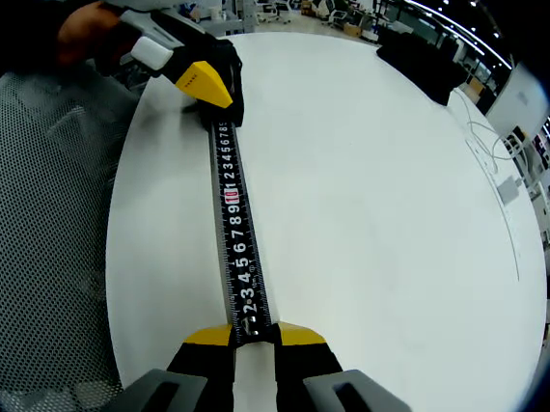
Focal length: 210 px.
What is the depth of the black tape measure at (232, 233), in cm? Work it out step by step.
Actual size ~ 2.3 cm
Edge pixels: (219, 236), (253, 229)
Size in pixels = sqrt((253 - 219)**2 + (236 - 229)**2) = 35 px
Depth = focal length * actual size / size in pixels = 210 * 2.3 / 35 = 13.8 cm
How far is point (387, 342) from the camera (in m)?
0.115
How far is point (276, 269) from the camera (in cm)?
14.2
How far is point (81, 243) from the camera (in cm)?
14.7
